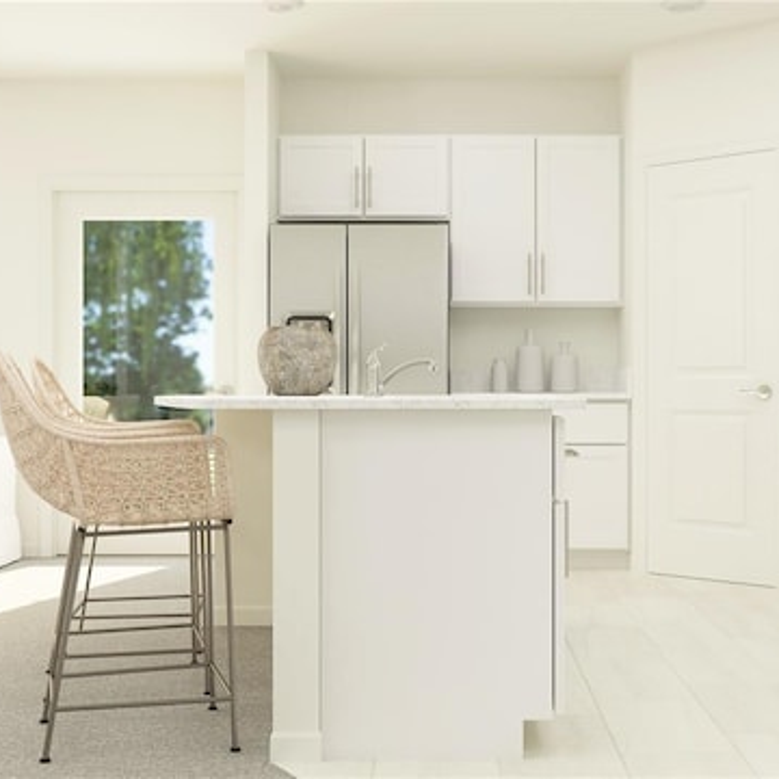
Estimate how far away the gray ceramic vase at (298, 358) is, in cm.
300.2
